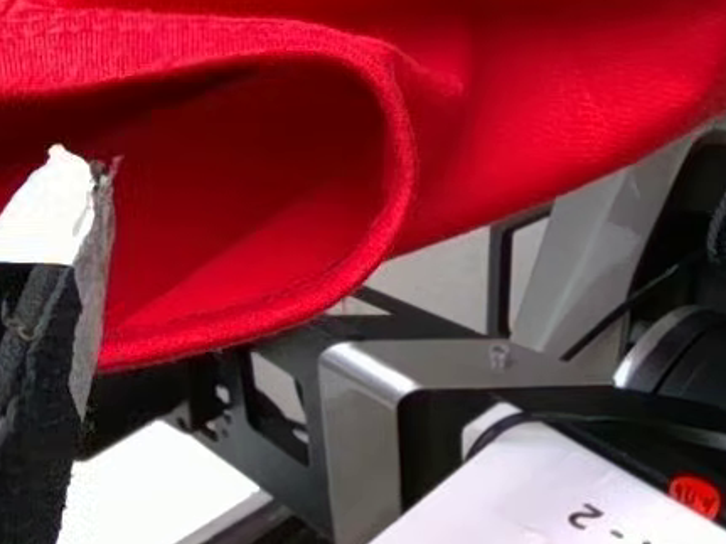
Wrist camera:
Between the spot at <681, 464> and the spot at <671, 213>, the one that lies farther from the camera is the spot at <671, 213>.
The estimated depth of the spot at <667, 442> from the camera is 16.9in.
The spot at <459, 482> is at a depth of 16.6in.
